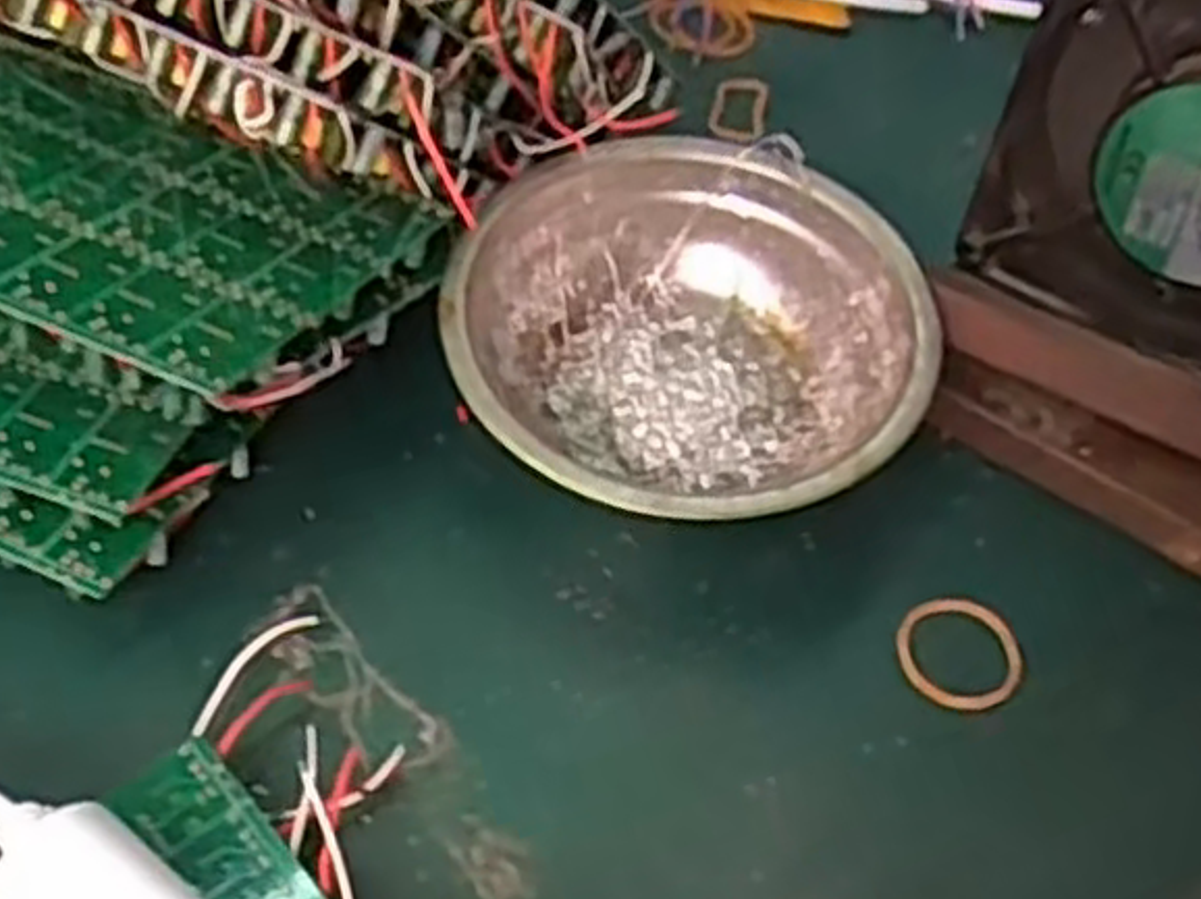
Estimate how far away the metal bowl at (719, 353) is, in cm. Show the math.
Opposite edges: (437, 327), (942, 327)
True span ~ 13.8 cm
Apparent span = 942 - 437 = 505 px
Focal length ~ 1430 px
Distance = focal length * true span / apparent span = 1430 * 13.8 / 505 = 39.1 cm
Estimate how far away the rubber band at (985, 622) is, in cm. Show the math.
Opposite edges: (895, 655), (1024, 655)
True span ~ 3.3 cm
Apparent span = 1024 - 895 = 129 px
Distance = focal length * true span / apparent span = 1430 * 3.3 / 129 = 36.6 cm
